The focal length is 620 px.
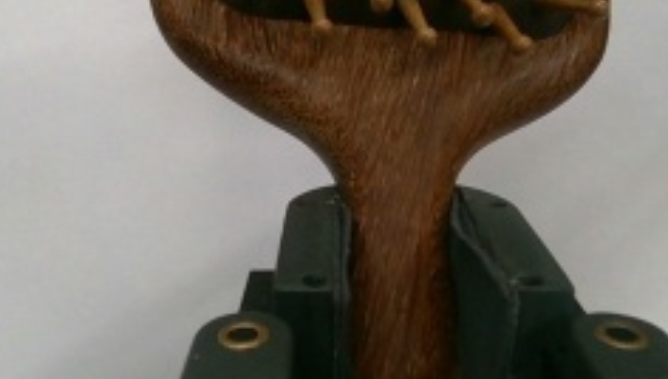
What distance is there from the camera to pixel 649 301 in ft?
0.66

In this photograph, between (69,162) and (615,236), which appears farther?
(69,162)

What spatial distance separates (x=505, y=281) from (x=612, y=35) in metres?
0.28

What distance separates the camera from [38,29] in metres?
0.31

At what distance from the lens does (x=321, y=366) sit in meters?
0.07

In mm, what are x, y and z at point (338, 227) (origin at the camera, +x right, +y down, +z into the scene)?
(1, 5, 83)

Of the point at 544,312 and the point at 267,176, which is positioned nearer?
the point at 544,312

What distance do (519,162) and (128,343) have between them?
0.525 ft

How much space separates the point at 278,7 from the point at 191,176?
163 mm

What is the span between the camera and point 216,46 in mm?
84

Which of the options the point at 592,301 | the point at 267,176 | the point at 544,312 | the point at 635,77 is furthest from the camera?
the point at 635,77

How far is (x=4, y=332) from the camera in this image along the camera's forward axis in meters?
0.19

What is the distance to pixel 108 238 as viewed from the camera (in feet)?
0.71

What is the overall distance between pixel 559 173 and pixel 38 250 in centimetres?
19.6

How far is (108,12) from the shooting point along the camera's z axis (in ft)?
1.06

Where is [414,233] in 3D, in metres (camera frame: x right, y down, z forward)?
(0.011, 0.006, 0.085)

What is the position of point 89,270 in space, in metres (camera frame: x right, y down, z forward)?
(-0.083, 0.027, 0.207)

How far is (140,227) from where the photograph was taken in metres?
0.22

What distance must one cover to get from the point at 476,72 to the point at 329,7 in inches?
0.88

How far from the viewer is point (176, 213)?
8.87 inches

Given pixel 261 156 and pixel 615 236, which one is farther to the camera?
pixel 261 156

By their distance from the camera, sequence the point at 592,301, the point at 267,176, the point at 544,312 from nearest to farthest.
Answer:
the point at 544,312, the point at 592,301, the point at 267,176

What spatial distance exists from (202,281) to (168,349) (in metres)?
0.03
